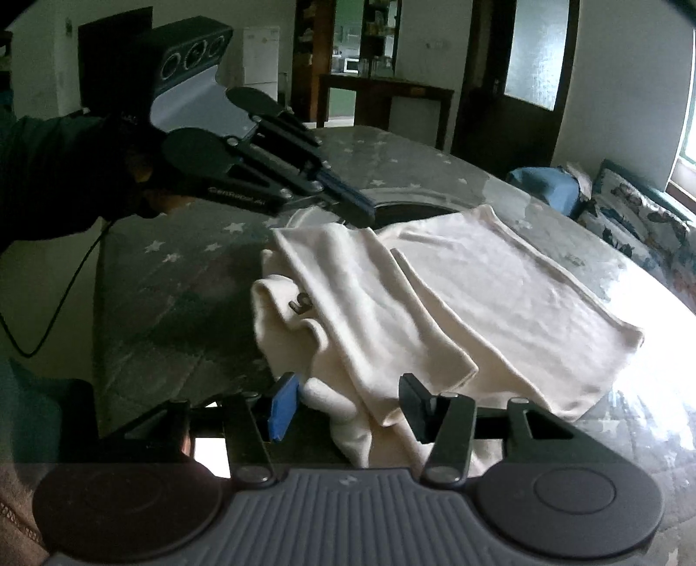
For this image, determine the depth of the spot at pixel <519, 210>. 0.471 metres
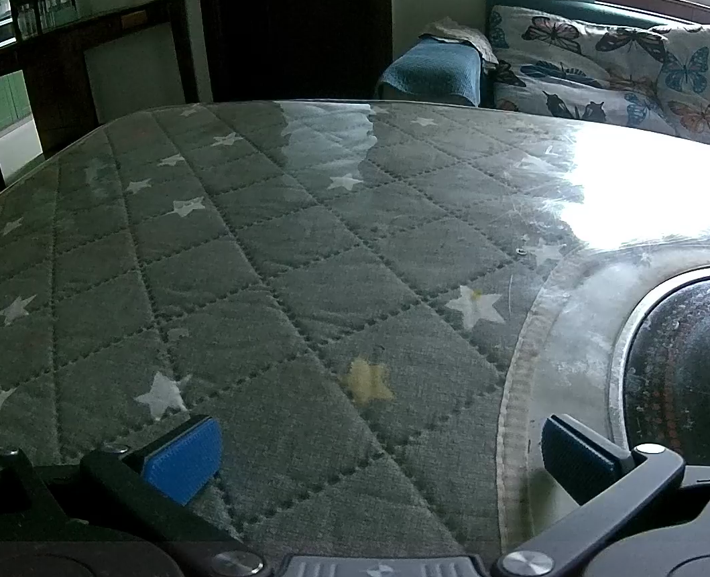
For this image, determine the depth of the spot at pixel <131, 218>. 0.293 metres
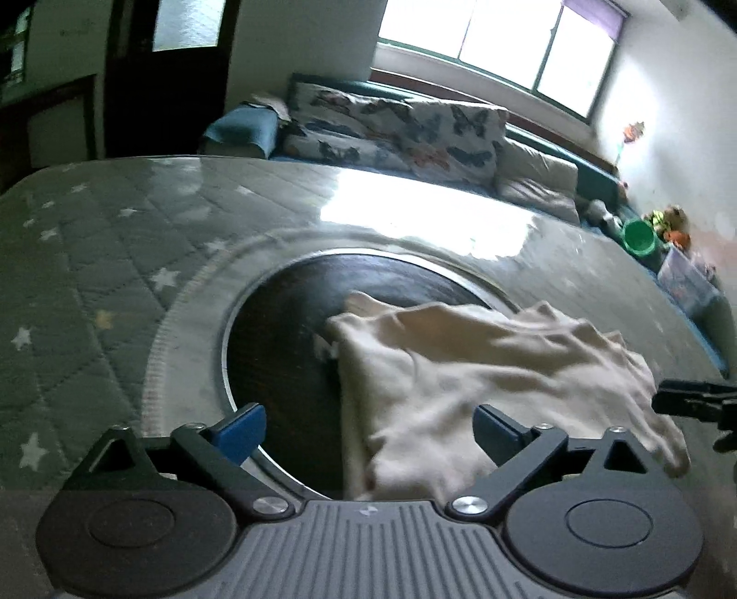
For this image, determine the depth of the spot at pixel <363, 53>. 1.431 metres
